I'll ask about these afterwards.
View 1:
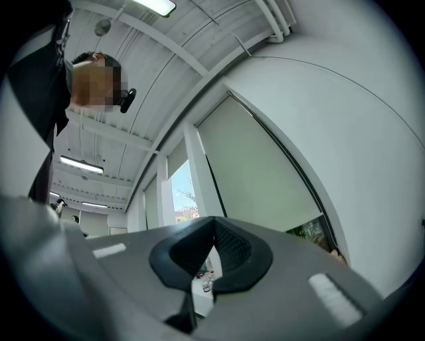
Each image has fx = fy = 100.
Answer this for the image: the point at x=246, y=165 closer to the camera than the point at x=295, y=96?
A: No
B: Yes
A: No
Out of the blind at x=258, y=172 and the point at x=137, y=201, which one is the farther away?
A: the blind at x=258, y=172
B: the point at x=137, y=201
B: the point at x=137, y=201
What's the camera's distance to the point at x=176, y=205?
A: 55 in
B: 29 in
A: 55 in
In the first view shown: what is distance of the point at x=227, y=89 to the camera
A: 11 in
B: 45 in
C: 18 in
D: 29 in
B: 45 in
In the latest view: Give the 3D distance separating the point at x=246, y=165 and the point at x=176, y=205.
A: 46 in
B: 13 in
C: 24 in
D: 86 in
A: 46 in
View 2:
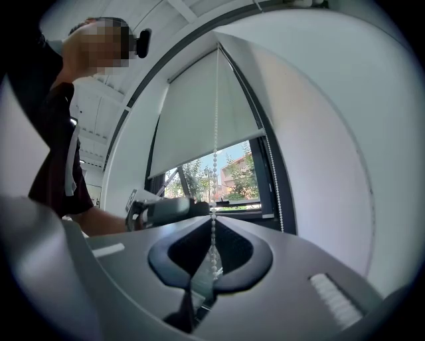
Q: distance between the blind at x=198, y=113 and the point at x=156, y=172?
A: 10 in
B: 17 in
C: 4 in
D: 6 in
B: 17 in
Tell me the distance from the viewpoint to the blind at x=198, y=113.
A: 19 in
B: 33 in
A: 19 in
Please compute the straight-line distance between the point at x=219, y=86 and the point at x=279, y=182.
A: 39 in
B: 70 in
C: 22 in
C: 22 in
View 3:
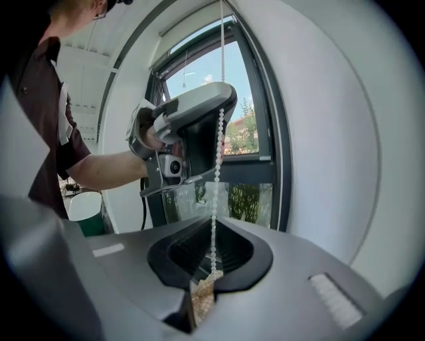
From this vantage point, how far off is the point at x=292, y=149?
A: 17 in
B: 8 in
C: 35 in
B: 8 in
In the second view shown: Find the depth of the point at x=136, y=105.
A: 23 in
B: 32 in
A: 23 in
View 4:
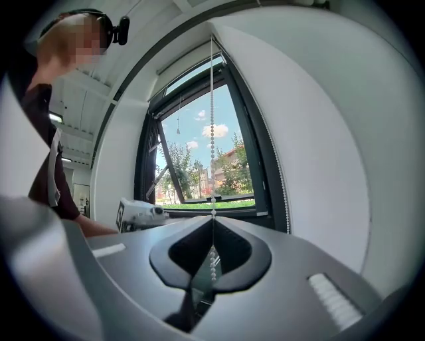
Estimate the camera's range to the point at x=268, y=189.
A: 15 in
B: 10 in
B: 10 in
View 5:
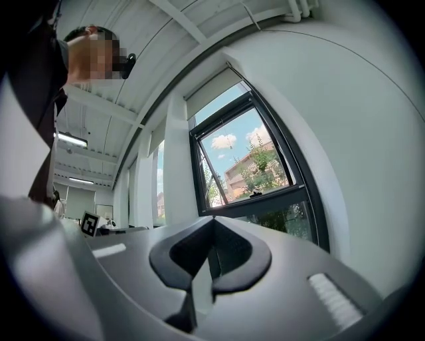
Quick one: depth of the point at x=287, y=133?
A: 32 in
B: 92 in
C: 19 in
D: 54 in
C: 19 in
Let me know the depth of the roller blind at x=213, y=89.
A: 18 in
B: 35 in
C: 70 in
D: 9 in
B: 35 in
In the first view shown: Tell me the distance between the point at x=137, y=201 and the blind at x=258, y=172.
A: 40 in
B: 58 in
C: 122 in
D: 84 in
C: 122 in
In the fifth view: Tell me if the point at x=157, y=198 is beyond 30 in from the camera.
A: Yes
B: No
A: Yes
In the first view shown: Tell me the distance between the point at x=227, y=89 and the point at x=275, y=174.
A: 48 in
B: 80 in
A: 48 in
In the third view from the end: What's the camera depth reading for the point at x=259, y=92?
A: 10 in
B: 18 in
A: 10 in
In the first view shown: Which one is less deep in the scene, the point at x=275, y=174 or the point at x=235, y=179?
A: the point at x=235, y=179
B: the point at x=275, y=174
B: the point at x=275, y=174
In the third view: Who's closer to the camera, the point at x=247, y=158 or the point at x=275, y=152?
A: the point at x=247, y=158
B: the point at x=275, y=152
B: the point at x=275, y=152
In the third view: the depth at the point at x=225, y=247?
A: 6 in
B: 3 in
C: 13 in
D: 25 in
B: 3 in
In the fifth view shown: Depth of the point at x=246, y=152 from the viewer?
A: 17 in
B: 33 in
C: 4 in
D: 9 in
B: 33 in
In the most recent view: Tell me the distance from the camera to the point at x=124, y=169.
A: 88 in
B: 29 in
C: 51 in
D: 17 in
A: 88 in
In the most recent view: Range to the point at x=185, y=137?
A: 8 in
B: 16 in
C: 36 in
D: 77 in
C: 36 in
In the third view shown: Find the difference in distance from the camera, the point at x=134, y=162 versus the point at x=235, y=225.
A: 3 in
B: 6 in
A: 3 in
